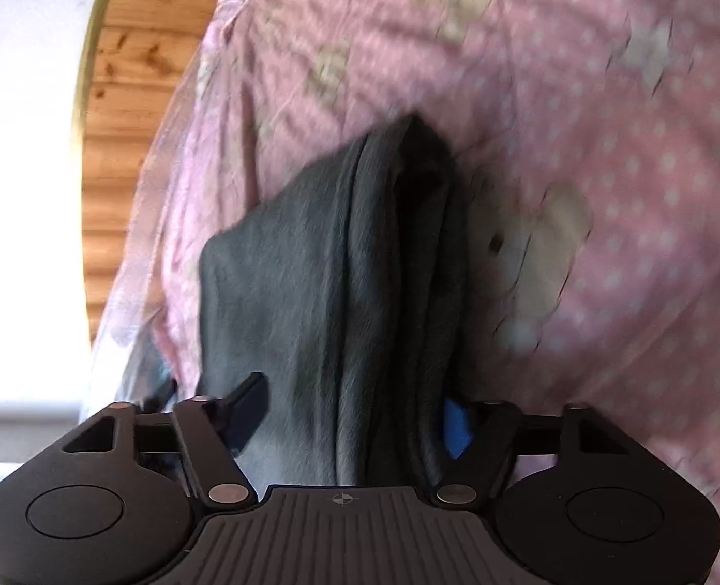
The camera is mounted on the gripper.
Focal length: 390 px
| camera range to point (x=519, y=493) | 0.058 m |
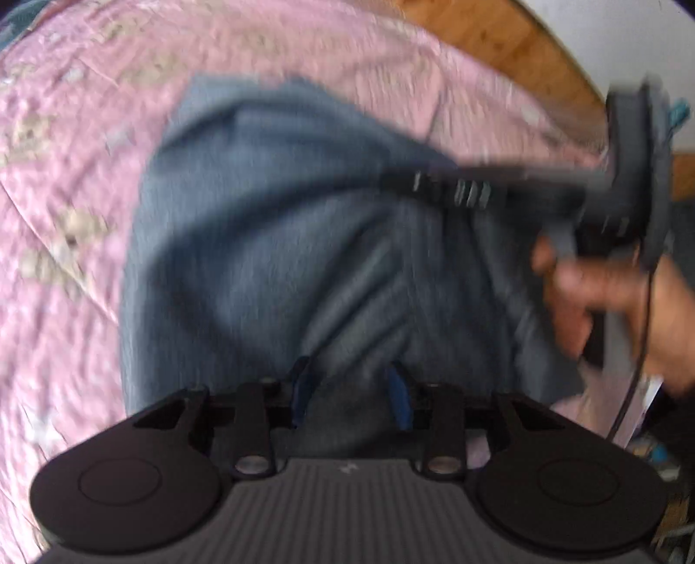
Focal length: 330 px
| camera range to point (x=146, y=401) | 0.117 m |
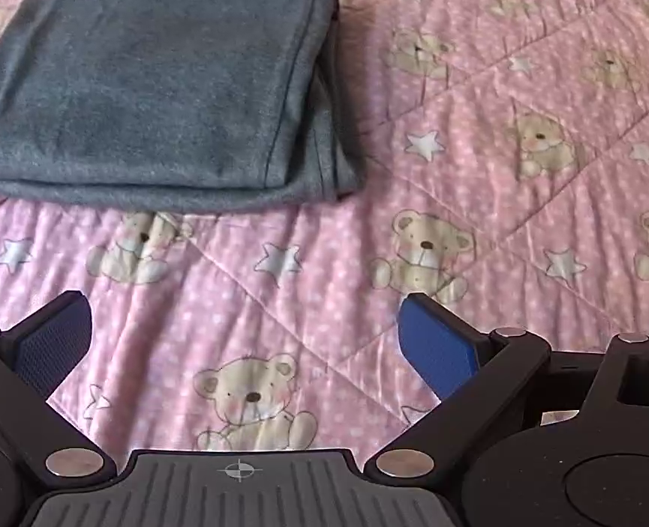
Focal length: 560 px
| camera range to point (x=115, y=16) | 0.370 m |
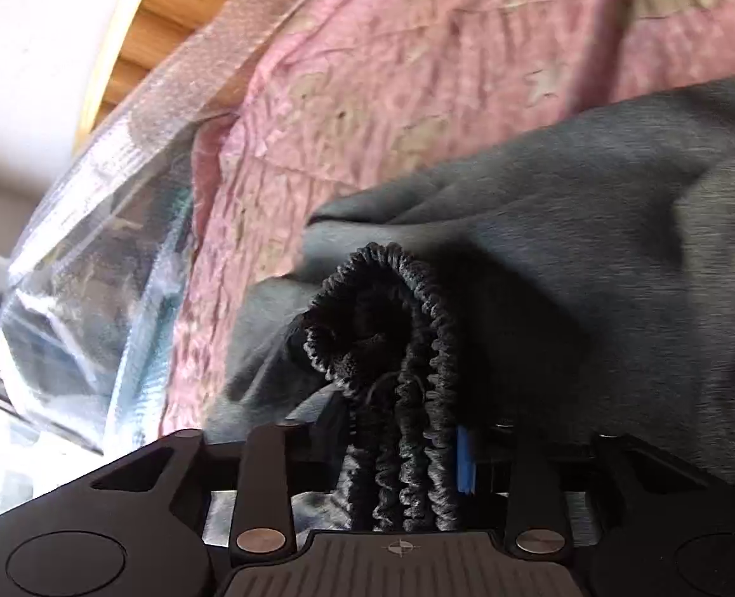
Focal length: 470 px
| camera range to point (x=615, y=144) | 0.122 m |
